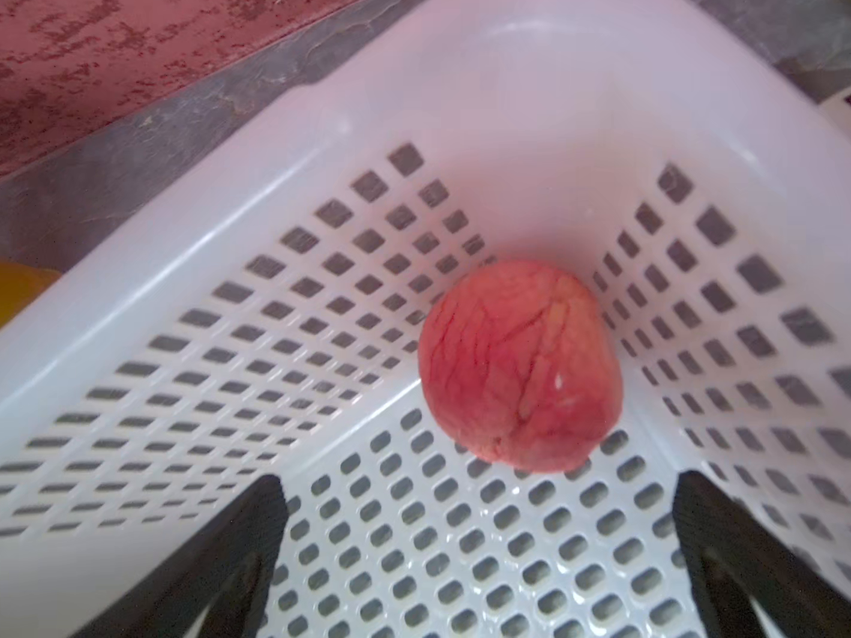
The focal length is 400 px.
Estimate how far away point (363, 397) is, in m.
0.168
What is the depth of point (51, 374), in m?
0.095
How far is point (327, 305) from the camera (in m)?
0.121
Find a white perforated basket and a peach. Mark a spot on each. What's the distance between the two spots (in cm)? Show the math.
White perforated basket: pixel (557, 121), depth ≈ 8.7 cm
Peach: pixel (517, 359), depth ≈ 10.2 cm
Offset across the image ≈ 5.1 cm
Depth offset = 10.2 − 8.7 = 1.5 cm
Distance = √(offset across the image² + depth offset²) = √(5.1² + 1.5²) = 5.3 cm
